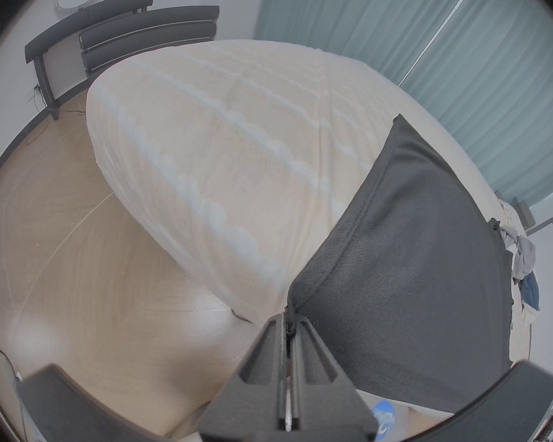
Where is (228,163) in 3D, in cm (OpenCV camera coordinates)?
(-3.7, -4.3, 12.3)

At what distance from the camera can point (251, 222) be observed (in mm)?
112

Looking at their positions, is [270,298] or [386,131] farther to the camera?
[386,131]

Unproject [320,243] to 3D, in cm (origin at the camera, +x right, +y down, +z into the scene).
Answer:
(3.0, 1.6, 11.3)

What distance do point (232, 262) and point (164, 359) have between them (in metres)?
0.507

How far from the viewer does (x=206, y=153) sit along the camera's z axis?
124mm

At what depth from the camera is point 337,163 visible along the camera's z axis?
0.154m

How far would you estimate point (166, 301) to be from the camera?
0.409 meters

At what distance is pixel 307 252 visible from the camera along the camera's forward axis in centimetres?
11.0

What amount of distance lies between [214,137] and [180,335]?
1.670 ft

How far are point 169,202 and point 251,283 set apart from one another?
0.302ft

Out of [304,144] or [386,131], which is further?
[386,131]

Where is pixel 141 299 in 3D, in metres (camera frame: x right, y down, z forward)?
(-0.399, 0.222, 0.390)

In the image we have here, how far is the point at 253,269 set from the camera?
0.361ft

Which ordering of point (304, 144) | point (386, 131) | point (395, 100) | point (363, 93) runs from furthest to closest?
point (395, 100) > point (363, 93) > point (386, 131) > point (304, 144)

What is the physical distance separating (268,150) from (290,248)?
0.274 feet

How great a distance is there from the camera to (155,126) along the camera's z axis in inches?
5.01

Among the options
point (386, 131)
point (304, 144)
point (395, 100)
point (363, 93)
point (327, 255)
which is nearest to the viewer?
point (327, 255)

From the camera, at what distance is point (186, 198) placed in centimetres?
11.7

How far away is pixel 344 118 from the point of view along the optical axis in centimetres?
20.8

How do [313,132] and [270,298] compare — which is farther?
[313,132]

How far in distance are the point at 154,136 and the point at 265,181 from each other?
0.111m

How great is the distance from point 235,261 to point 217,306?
419 mm
